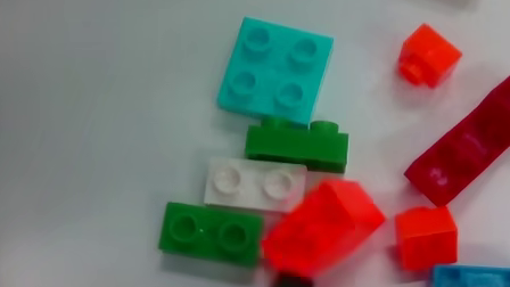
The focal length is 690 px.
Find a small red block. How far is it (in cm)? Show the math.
Position in the image: (426, 231)
Opposite edges: (397, 242), (457, 233)
Size in the image = √((457 − 397)² + (242 − 233)²) = 61 px
Real size ≈ 1.7 cm
Depth = focal length × real size / size in the image = 690 × 1.7 / 61 = 19.2 cm
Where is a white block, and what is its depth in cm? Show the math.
Position in the image: (256, 186)
Opposite edges: (207, 180), (303, 190)
Size in the image = √((303 − 207)² + (190 − 180)²) = 97 px
Real size ≈ 3.0 cm
Depth = focal length × real size / size in the image = 690 × 3.0 / 97 = 21.3 cm
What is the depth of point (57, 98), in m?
0.240
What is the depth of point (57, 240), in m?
0.227
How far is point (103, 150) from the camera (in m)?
0.233
